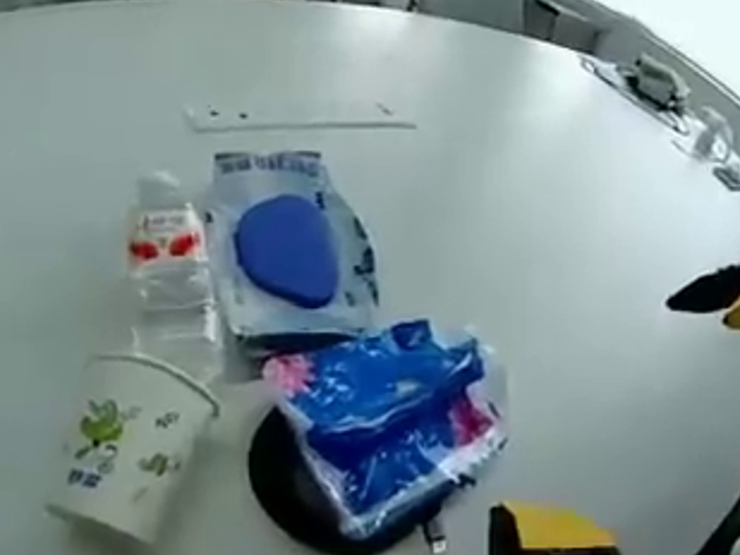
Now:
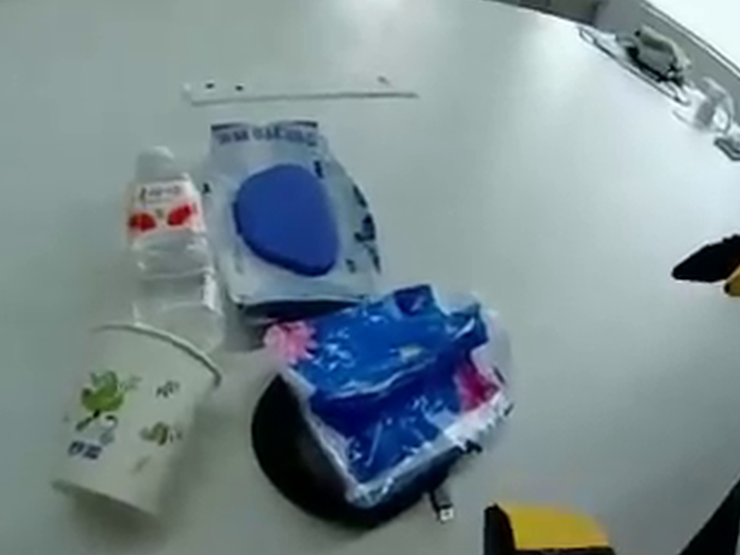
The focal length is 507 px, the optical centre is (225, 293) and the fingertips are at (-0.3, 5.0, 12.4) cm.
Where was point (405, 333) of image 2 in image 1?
[403, 368]
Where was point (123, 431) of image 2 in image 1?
[122, 461]
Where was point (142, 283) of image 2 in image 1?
[143, 312]
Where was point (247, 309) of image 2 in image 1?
[247, 341]
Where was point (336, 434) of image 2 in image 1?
[332, 467]
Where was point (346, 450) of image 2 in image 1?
[341, 484]
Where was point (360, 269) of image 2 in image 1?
[358, 302]
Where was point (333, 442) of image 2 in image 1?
[329, 475]
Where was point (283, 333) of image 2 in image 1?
[282, 366]
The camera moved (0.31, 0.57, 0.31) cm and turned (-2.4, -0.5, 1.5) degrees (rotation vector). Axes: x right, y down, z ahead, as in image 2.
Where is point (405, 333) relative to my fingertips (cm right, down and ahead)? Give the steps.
Same point in image 1: (403, 368)
Lens distortion: small
Without the rotation = (403, 368) rotated by (2.4, 0.5, -1.5) degrees = (409, 342)
Disparity in y = 342 - 333 = 9 px, too small to triangulate
Estimated depth ≈ 28.3 cm
Right of the camera ≈ 10.5 cm
Down from the camera ≈ 2.3 cm
From the fingertips = (right, down, depth) - fingertips = (10.5, 2.3, 28.3) - (-0.3, 5.0, 12.4) = (10.8, -2.7, 15.9) cm
Between the fingers? no
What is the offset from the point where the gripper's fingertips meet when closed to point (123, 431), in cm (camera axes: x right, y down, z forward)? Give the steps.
Same point in image 1: (122, 461)
Lens distortion: small
Without the rotation = (122, 461) rotated by (2.4, 0.5, -1.5) degrees = (132, 440)
Disparity in x = 132 - 123 = 9 px, too small to triangulate
Estimated depth ≈ 21.4 cm
Right of the camera ≈ -4.5 cm
Down from the camera ≈ 6.1 cm
From the fingertips = (right, down, depth) - fingertips = (-4.5, 6.1, 21.4) - (-0.3, 5.0, 12.4) = (-4.2, 1.1, 9.0) cm
Between the fingers? no
